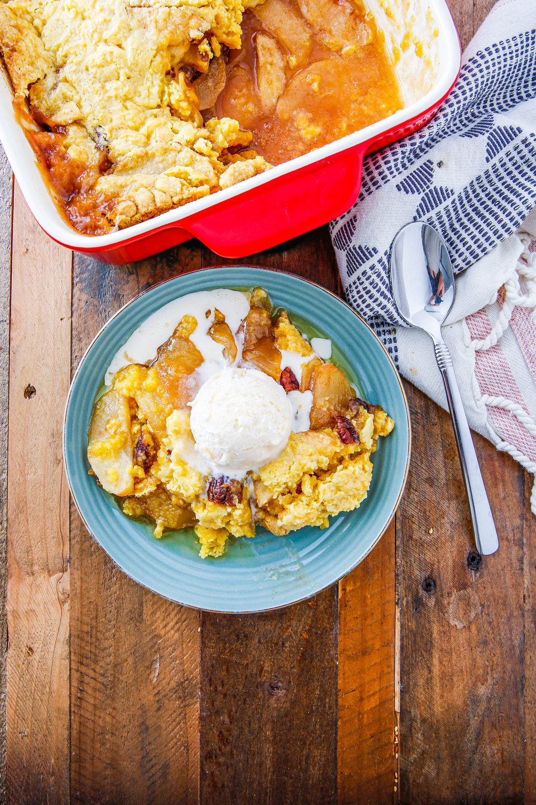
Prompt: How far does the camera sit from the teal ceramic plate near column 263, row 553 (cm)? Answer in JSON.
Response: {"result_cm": 34.4}

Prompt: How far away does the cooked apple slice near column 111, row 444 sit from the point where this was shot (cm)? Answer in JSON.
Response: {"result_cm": 32.4}

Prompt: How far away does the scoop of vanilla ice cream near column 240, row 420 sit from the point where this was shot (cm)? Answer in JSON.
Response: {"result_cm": 30.8}

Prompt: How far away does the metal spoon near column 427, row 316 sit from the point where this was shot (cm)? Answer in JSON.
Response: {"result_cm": 34.8}

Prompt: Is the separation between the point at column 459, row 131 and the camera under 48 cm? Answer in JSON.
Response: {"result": true}

